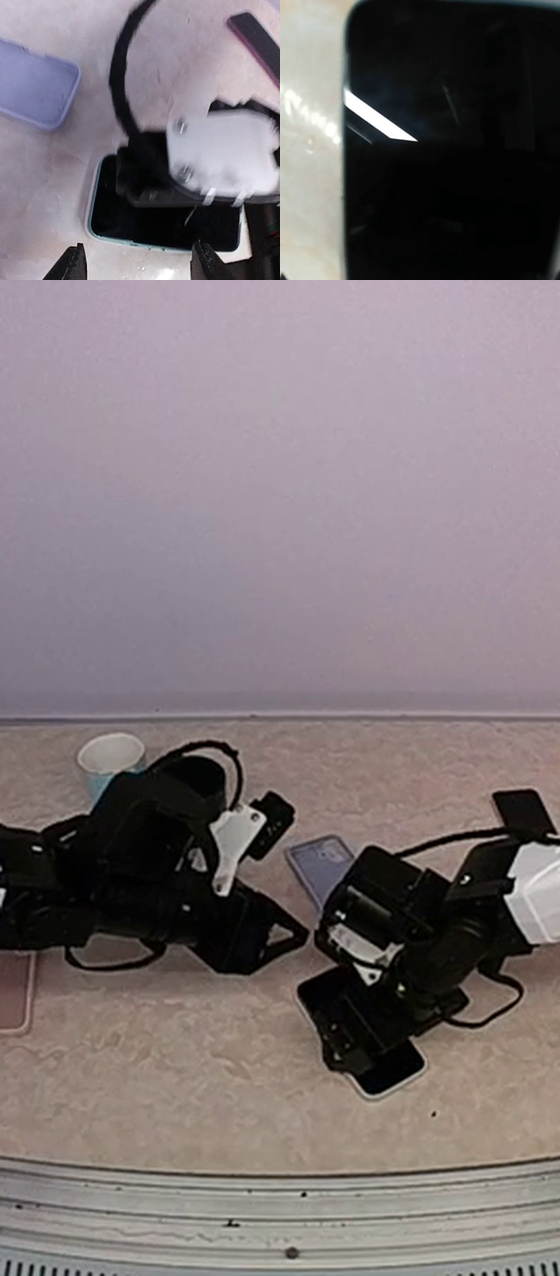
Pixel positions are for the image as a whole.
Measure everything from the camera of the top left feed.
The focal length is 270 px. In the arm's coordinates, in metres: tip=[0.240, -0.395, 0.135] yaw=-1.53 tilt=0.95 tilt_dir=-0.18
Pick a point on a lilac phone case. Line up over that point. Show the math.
Lilac phone case: at (5, 79)
Spot straight below the gripper: (93, 252)
Gap right in the picture ≈ -0.095 m
Gap up in the picture ≈ 0.151 m
Picture right, in the arm's axes = (cos(yaw), sin(yaw)) = (cos(-1.53), sin(-1.53)) = (0.041, -0.999)
Picture up, in the arm's axes = (-sin(yaw), cos(yaw)) = (0.999, 0.041)
Move = gap right · picture right + gap up · picture up = -0.095 · (0.041, -0.999) + 0.151 · (0.999, 0.041) = (0.147, 0.101) m
Goal = tip + move = (0.240, -0.395) + (0.147, 0.101) = (0.387, -0.294) m
Distance to move = √(0.147² + 0.101²) = 0.178 m
Lined up before the move (within 0.02 m)? 0.178 ≥ 0.02, so no
